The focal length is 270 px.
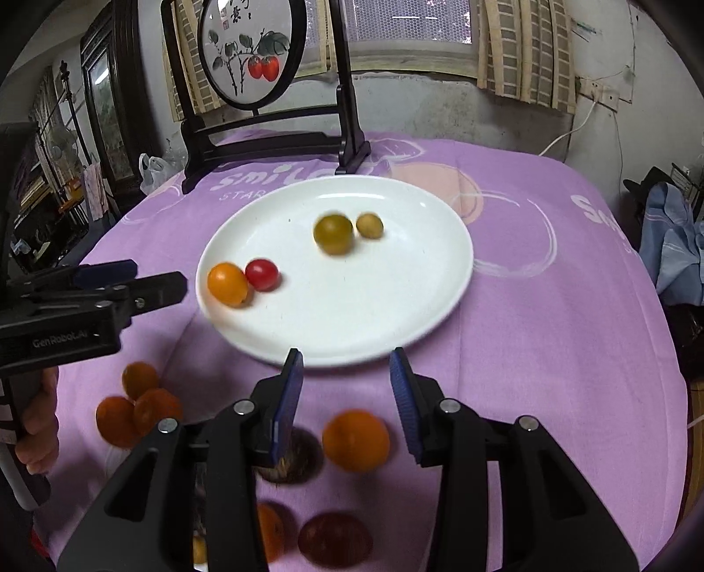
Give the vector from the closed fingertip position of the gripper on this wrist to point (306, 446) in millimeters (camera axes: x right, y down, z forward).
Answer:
(-27, 57, 9)

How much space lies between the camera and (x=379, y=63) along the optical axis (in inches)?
28.23

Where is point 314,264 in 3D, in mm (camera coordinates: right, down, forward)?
(-33, -23, 260)

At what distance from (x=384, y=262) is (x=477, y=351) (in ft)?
0.388

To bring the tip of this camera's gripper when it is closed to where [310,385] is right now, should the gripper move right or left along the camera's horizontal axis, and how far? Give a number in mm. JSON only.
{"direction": "left", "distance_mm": 29}

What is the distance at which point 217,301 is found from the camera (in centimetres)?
21.4

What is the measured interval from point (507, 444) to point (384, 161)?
0.427m

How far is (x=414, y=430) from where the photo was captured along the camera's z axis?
2.95 inches

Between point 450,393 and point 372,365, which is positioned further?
point 372,365

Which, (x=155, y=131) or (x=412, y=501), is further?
(x=155, y=131)

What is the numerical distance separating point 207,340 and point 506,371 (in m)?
0.244

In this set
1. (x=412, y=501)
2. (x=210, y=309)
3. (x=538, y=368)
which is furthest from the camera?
(x=210, y=309)

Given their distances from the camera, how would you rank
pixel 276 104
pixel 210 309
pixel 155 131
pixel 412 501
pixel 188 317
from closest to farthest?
1. pixel 412 501
2. pixel 210 309
3. pixel 188 317
4. pixel 276 104
5. pixel 155 131

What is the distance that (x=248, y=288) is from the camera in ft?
0.800

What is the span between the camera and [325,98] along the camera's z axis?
34.11 inches

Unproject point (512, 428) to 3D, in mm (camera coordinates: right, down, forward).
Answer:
(51, 44, 65)

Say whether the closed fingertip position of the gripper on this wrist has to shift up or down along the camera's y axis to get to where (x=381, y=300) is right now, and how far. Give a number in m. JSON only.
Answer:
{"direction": "up", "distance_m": 0.026}

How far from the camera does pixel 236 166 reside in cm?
48.7

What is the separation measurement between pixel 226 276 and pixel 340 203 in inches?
6.71

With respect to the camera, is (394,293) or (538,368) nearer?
(538,368)

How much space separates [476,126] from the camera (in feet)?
2.554

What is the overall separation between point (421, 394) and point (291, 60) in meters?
0.403

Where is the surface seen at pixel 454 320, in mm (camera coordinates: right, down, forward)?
(83, 26, 202)

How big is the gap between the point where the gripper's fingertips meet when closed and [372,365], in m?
0.065

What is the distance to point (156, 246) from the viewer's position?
1.070ft

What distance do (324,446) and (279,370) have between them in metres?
0.076

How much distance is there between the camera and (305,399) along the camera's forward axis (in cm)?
17.6
